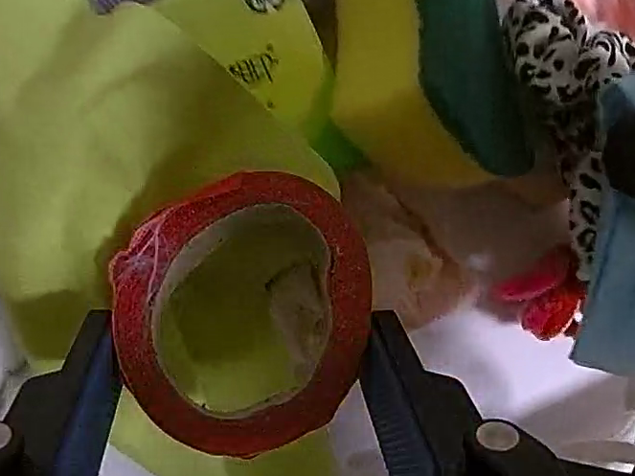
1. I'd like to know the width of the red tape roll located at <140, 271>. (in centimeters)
Maybe 5.4 centimeters.
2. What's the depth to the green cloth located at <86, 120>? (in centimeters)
Depth: 11.7 centimeters.
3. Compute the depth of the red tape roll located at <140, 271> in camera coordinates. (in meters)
The camera is 0.113 meters from the red tape roll located at <140, 271>.
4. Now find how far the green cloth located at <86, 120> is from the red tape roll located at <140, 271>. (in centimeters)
It comes to 3.2 centimeters.
